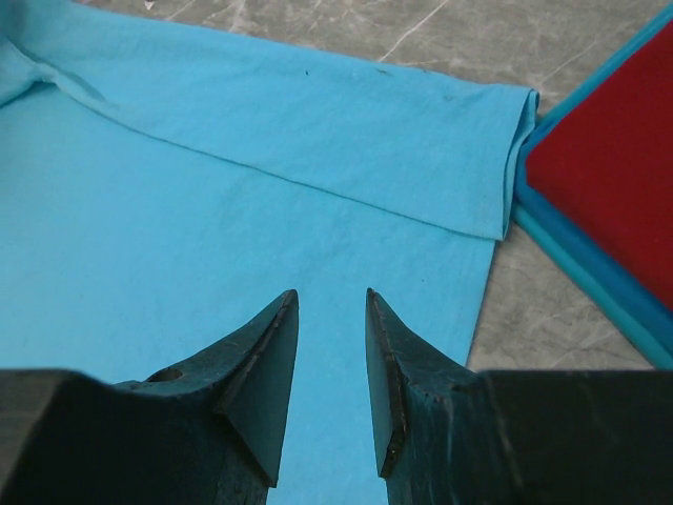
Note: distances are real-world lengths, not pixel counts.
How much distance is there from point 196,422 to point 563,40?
322 millimetres

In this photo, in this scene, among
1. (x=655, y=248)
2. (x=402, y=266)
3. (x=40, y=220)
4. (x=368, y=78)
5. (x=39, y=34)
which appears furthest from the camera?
(x=39, y=34)

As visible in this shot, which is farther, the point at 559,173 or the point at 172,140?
the point at 172,140

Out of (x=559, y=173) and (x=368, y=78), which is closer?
(x=559, y=173)

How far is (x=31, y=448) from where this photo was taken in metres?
0.031

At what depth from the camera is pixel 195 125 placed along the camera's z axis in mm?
326

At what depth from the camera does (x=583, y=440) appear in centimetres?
3.1

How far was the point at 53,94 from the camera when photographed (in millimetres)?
365

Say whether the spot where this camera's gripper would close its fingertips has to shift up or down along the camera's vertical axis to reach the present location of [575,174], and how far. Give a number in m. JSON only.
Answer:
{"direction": "up", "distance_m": 0.057}

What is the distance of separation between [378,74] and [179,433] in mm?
293

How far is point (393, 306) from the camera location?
274 mm

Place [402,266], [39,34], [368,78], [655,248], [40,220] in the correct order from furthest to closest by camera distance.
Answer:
[39,34] > [40,220] > [368,78] > [402,266] > [655,248]

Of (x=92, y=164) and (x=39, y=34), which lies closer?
(x=92, y=164)

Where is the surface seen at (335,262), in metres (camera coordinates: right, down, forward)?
(-0.006, 0.008, 0.287)

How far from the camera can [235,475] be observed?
0.242ft

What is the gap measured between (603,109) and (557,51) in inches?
3.79

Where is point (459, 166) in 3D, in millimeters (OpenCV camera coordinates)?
(77, -56, 277)

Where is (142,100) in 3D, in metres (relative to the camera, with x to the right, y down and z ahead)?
(-0.168, -0.125, 0.341)

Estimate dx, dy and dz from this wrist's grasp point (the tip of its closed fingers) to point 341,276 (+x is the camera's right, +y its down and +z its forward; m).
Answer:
(0.003, -0.001, 0.135)

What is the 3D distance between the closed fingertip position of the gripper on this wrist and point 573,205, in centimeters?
14.2

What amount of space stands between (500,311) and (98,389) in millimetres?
254

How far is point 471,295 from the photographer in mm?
264

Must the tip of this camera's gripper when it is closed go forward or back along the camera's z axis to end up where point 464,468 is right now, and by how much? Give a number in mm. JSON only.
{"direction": "back", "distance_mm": 107}

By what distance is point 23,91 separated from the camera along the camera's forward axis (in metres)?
0.372

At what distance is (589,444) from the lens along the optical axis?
3.0 cm

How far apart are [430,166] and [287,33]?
0.160 metres

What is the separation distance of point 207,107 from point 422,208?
0.617 feet
